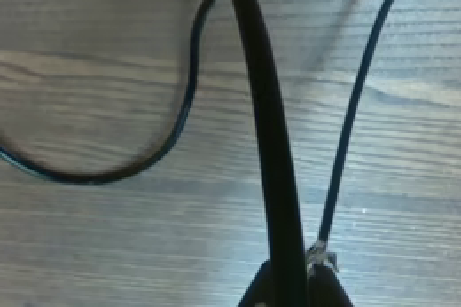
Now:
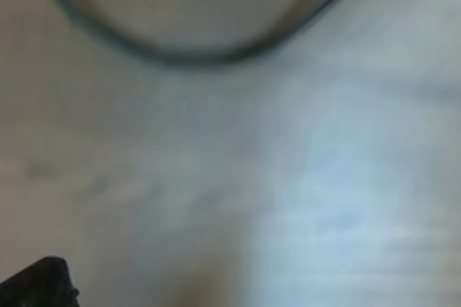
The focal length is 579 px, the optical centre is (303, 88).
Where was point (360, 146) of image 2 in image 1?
[247, 245]
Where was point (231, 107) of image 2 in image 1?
[133, 223]
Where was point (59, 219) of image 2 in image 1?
out of view
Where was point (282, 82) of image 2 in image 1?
[173, 197]
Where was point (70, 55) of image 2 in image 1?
out of view
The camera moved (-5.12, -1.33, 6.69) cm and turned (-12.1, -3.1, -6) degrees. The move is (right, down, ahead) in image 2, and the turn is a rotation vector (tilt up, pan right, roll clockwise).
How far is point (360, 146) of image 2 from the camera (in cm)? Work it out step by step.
In image 1: (247, 245)
Lens distortion: small
Corrected for the turn = (247, 245) rotated by (12.1, 3.1, 6) degrees = (271, 114)
Disparity in x = 271 - 360 = -89 px
Pixels from centre = 271 - 303 = -32 px
Depth = (focal length · move right - pixels from centre · move ahead) / disparity = (579 · (-5.12) - (-32) · 6.69) / (-89) = (-2964.48 - (-214.08)) / (-89) = -2750.4 / (-89) = 30.9 cm
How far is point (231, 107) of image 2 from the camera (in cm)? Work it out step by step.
In image 1: (133, 223)
Lens distortion: small
Corrected for the turn = (133, 223) rotated by (12.1, 3.1, 6) degrees = (164, 81)
Disparity in x = 164 - 231 = -67 px
Pixels from centre = 164 - 303 = -139 px
Depth = (focal length · move right - pixels from centre · move ahead) / disparity = (579 · (-5.12) - (-139) · 6.69) / (-67) = (-2964.48 - (-929.91)) / (-67) = -2034.57 / (-67) = 30.4 cm
